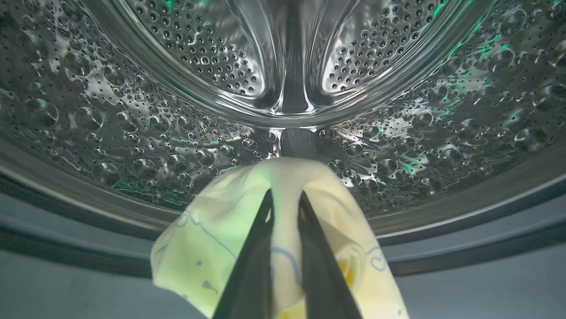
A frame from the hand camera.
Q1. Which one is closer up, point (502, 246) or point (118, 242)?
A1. point (502, 246)

